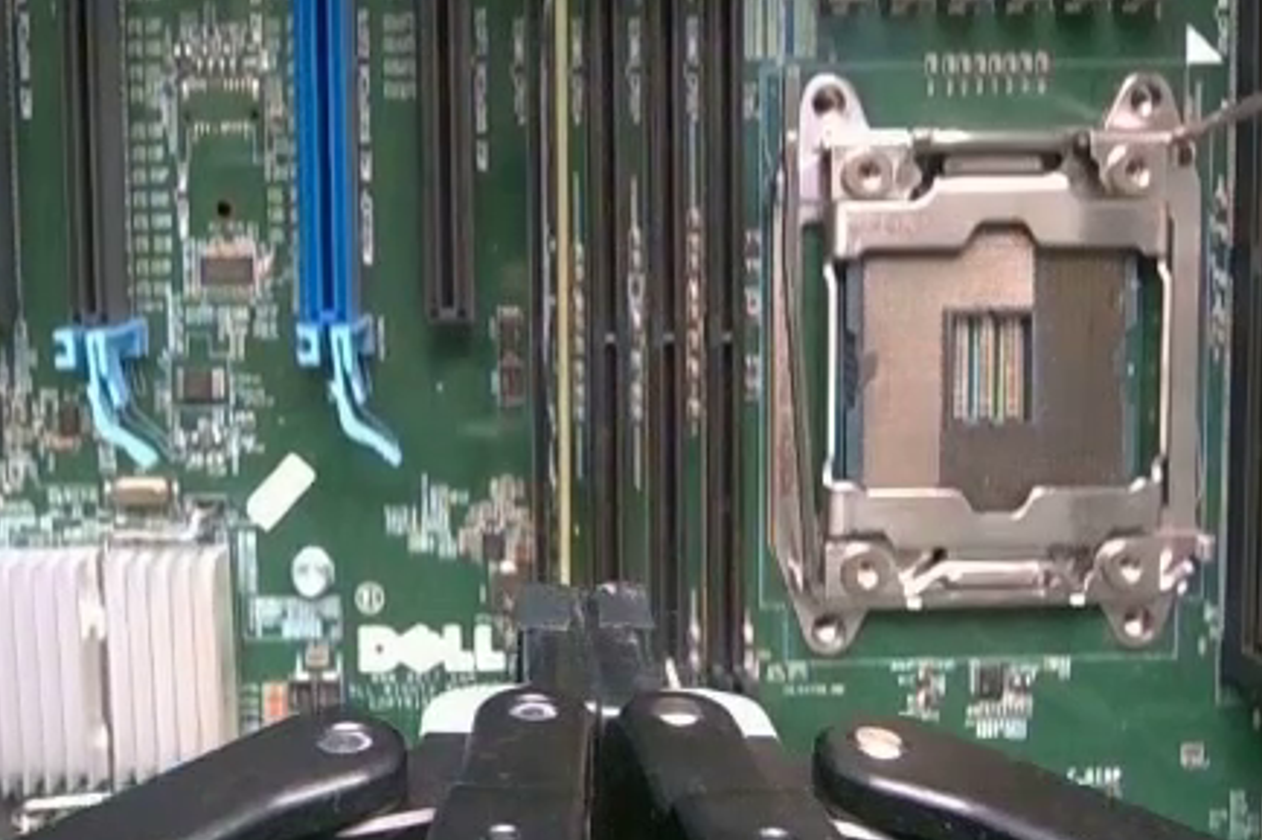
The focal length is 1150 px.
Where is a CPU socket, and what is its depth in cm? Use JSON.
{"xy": [984, 350], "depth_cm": 20.1}
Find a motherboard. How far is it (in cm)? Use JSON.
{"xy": [565, 53], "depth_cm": 19.3}
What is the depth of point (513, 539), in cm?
20.7
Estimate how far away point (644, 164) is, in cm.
20.1
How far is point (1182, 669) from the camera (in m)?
0.21
